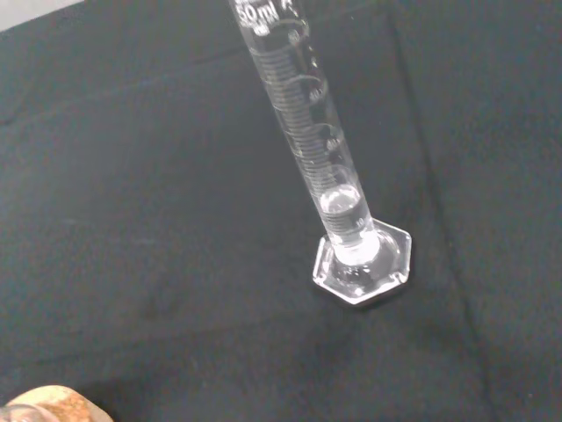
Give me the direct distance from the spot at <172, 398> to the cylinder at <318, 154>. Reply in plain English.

approx 6.4 in

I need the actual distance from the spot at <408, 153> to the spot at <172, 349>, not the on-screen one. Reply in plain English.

approx 8.1 in

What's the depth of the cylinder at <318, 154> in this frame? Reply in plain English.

The cylinder at <318, 154> sits about 10.0 in away.

